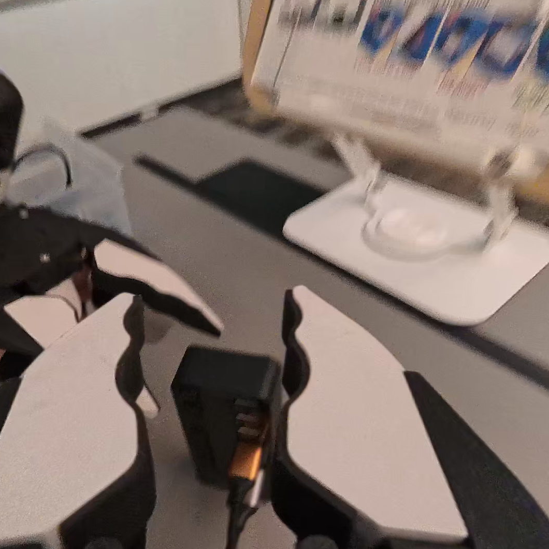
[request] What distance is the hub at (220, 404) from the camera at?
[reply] 7.4 in.
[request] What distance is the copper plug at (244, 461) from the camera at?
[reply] 7.6 in.
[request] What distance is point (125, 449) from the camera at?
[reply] 2.7 in.
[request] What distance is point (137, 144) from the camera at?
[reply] 27.5 in.
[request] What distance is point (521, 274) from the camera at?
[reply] 16.1 in.
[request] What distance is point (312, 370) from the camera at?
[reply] 3.7 in.
